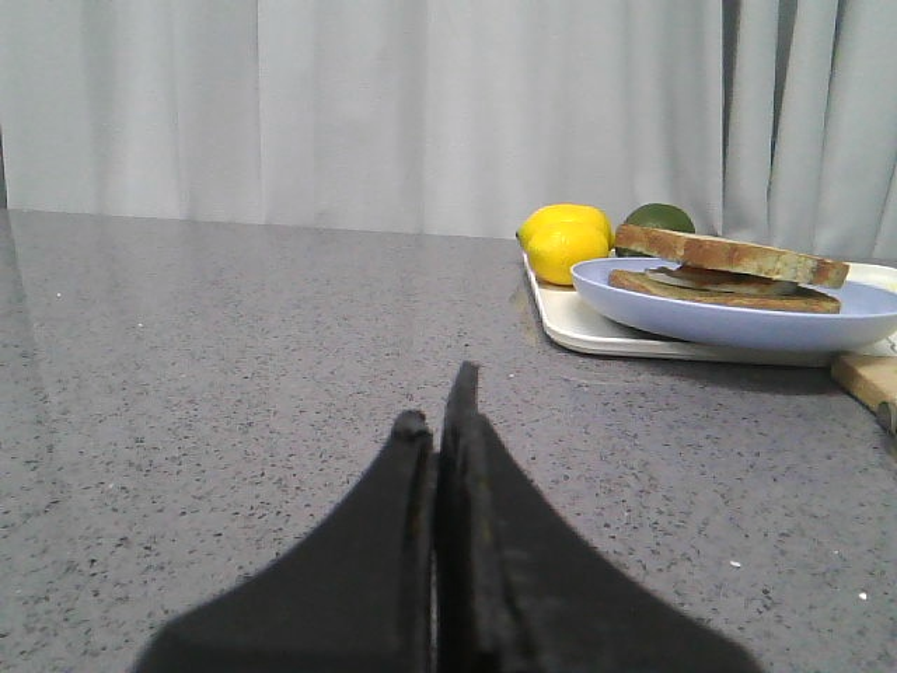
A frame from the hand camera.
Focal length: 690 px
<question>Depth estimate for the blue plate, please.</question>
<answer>48.5 cm</answer>
